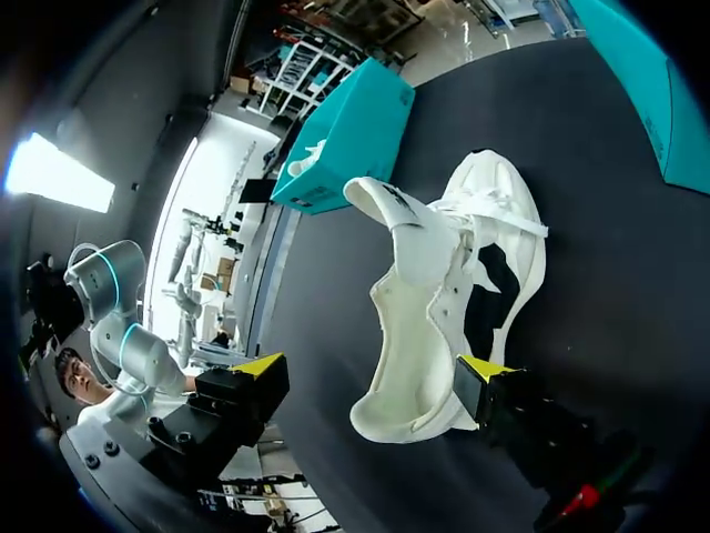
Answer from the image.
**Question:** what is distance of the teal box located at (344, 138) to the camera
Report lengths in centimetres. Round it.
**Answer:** 34cm

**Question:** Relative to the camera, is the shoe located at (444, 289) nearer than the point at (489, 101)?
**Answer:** Yes

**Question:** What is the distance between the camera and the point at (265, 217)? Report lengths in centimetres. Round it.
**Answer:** 153cm

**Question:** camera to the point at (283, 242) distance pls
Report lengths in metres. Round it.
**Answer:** 0.88m

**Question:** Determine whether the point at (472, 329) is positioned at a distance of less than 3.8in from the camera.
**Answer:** No

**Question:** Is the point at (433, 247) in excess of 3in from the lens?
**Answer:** Yes

